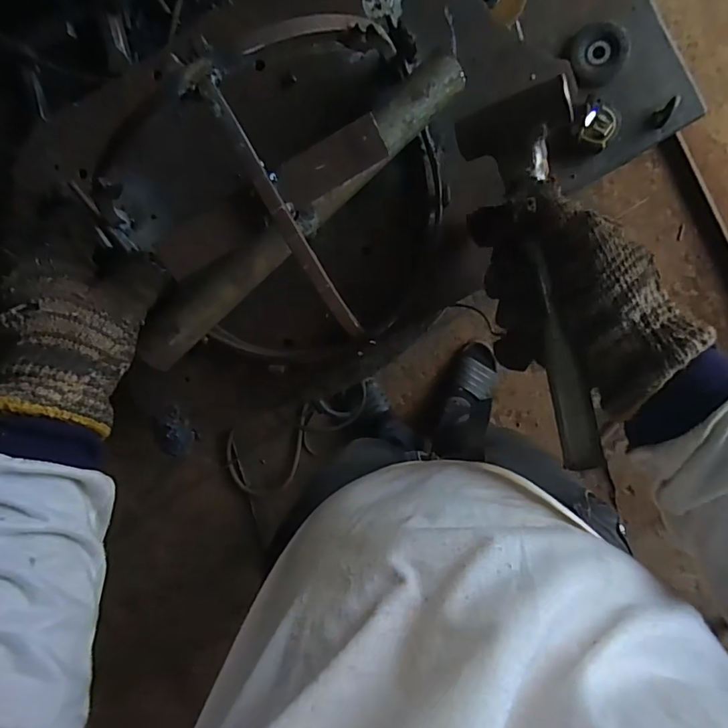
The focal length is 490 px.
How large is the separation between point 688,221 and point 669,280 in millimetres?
141

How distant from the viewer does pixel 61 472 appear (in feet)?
0.958

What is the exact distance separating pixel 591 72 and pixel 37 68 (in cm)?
64.9

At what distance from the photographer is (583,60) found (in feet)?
2.161

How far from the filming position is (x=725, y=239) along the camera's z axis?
3.736 ft

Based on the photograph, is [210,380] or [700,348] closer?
[700,348]

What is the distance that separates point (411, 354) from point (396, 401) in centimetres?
12.7

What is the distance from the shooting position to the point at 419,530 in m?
0.255

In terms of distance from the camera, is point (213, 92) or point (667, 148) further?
point (667, 148)

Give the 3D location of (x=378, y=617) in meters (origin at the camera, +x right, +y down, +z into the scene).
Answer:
(0.006, 0.111, 0.214)

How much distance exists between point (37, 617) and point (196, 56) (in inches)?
12.19

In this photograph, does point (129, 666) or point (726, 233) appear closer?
point (726, 233)

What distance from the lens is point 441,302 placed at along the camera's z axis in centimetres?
39.4

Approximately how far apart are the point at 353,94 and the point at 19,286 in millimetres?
274

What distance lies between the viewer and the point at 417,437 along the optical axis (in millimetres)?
1088

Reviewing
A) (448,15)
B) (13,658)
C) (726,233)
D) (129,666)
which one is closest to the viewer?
(13,658)

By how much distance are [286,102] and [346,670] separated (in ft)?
1.246

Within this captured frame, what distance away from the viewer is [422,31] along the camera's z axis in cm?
38.0

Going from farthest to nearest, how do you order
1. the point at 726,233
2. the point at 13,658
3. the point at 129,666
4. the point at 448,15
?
1. the point at 129,666
2. the point at 726,233
3. the point at 448,15
4. the point at 13,658

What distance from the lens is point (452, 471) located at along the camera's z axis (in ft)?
1.068

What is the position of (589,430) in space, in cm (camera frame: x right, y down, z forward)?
(13.8, 4.1, 30.0)

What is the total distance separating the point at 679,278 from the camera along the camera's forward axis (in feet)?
3.874

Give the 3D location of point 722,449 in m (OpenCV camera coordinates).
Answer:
(0.189, 0.045, 0.258)
